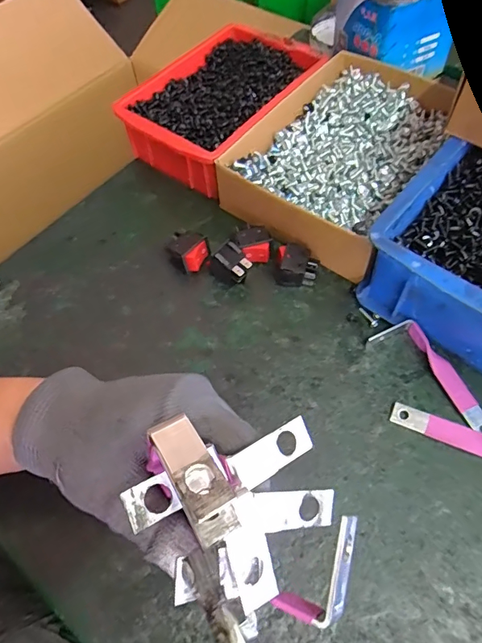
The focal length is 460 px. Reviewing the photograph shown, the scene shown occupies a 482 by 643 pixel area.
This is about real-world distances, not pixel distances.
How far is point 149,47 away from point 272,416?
73.4 centimetres

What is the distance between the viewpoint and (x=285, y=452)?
193 mm

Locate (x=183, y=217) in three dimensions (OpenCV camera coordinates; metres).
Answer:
(-0.056, -0.102, 0.446)

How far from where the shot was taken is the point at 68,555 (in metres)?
0.298

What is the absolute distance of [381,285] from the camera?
0.355 metres

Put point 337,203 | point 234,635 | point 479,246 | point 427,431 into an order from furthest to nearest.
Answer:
point 337,203
point 479,246
point 427,431
point 234,635

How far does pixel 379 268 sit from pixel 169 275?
0.180m

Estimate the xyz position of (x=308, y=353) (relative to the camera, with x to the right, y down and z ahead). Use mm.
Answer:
(54, 25, 365)

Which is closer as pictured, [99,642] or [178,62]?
[99,642]

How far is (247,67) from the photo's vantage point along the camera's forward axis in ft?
1.585

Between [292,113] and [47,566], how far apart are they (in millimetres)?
431

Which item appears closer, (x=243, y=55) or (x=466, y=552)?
(x=466, y=552)

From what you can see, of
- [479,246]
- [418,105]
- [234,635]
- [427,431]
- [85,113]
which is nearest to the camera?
[234,635]

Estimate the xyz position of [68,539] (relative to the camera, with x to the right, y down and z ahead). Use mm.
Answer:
(-115, 144, 303)

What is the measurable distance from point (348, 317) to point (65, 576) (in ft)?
0.900

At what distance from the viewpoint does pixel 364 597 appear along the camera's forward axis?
0.278 meters

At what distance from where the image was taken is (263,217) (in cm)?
41.2

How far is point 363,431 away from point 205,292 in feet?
0.567

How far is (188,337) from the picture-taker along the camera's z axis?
376 millimetres

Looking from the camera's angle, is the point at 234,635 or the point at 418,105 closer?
the point at 234,635

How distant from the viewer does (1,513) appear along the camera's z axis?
0.312m

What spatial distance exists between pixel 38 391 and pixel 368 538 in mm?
222

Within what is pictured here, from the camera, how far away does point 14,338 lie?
1.253 feet
